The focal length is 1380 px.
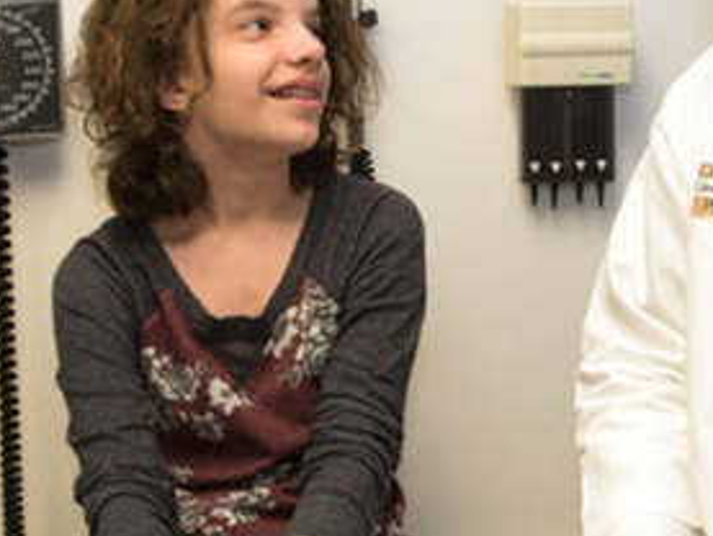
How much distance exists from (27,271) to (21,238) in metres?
0.05

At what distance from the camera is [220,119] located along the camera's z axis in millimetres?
1767

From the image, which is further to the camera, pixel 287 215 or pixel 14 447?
pixel 14 447

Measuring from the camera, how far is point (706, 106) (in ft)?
5.13

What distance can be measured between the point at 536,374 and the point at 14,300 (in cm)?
85

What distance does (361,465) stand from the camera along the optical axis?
1.65m

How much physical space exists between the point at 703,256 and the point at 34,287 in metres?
1.12

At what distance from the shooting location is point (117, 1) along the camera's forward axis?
188 centimetres

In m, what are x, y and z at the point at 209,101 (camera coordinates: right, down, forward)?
(-0.19, -0.21, 1.78)

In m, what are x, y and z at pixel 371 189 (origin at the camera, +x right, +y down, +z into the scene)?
(0.02, -0.10, 1.84)

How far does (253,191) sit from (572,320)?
68cm

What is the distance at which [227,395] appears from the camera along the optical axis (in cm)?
170

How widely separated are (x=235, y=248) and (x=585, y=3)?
0.73 m

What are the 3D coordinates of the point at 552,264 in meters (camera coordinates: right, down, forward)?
(0.32, -0.01, 2.25)

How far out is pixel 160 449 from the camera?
1.75 m

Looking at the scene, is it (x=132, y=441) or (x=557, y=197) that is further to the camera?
(x=557, y=197)

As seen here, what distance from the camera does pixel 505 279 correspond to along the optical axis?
224 cm

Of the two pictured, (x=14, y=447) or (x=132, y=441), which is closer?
(x=132, y=441)

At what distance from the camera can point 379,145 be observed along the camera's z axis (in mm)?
2193

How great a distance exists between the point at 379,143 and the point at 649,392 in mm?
802

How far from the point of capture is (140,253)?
5.82ft
